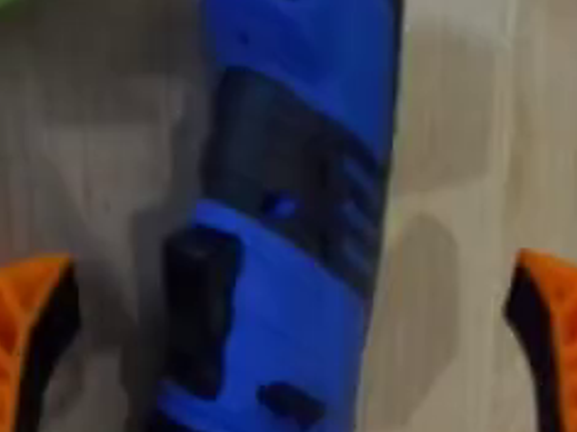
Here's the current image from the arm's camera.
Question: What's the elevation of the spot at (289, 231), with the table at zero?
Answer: 0.038m

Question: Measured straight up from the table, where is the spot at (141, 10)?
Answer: 0.000m

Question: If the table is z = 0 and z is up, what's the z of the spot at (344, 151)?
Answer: 0.038m

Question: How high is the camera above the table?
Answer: 0.181m

